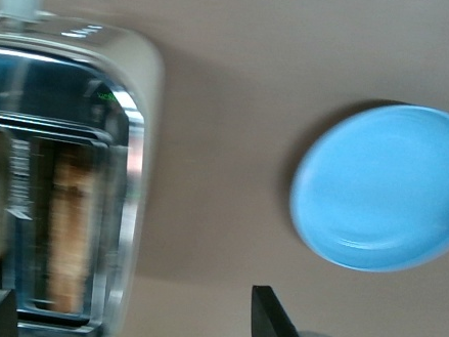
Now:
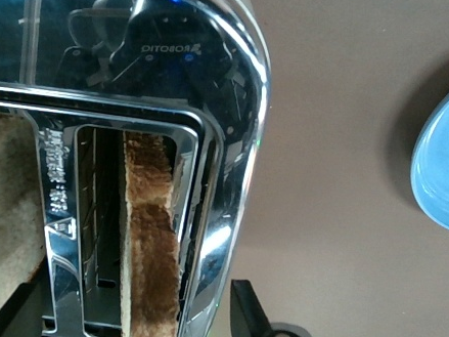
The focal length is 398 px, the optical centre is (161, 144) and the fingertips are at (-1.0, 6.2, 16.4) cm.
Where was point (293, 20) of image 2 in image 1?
[204, 99]
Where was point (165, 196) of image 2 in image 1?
[80, 183]
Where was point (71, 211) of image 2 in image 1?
[27, 195]
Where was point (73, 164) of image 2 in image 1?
[30, 164]
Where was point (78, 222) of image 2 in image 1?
[31, 203]
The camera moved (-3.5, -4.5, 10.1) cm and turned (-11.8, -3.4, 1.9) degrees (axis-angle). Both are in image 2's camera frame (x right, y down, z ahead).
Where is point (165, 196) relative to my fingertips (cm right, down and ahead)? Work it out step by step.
In image 1: (80, 183)
Lens distortion: small
With the camera's turn undone = (80, 183) rotated by (11.8, 3.4, -1.9) degrees = (104, 103)
Parallax in y = 103 − 196 = -93 px
Pixels from centre = 103 − 144 = -41 px
Depth = (focal length × move down − pixels from centre × move ahead) ÷ parallax = (398 × (-4.5) − (-41) × 10.1) ÷ (-93) = (-1791 − (-414.1)) ÷ (-93) = -1376.9 ÷ (-93) = 14.8 cm
Right of the camera = (x − centre x) × depth ÷ focal length = (165 − 161) × 14.8 ÷ 398 = 0.1 cm
Down from the camera = (y − centre y) × depth ÷ focal length = (196 − 144) × 14.8 ÷ 398 = 1.9 cm
Offset = (right, down, depth) − fingertips = (0.1, 1.9, 14.8) − (-1.0, 6.2, 16.4) = (1.1, -4.3, -1.6) cm
Is that point where the fingertips would close? no
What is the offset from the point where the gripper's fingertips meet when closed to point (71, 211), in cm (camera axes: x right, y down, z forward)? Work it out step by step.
In image 1: (27, 195)
Lens distortion: small
With the camera's turn undone = (27, 195) rotated by (11.8, 3.4, -1.9) degrees = (54, 116)
Parallax in y = 116 − 211 = -95 px
Pixels from centre = 116 − 144 = -28 px
Depth = (focal length × move down − pixels from centre × move ahead) ÷ parallax = (398 × (-4.5) − (-28) × 10.1) ÷ (-95) = (-1791 − (-282.8)) ÷ (-95) = -1508.2 ÷ (-95) = 15.9 cm
Right of the camera = (x − centre x) × depth ÷ focal length = (71 − 161) × 15.9 ÷ 398 = -3.6 cm
Down from the camera = (y − centre y) × depth ÷ focal length = (211 − 144) × 15.9 ÷ 398 = 2.7 cm
Offset = (right, down, depth) − fingertips = (-3.6, 2.7, 15.9) − (-1.0, 6.2, 16.4) = (-2.6, -3.5, -0.5) cm
Is that point where the fingertips would close? no
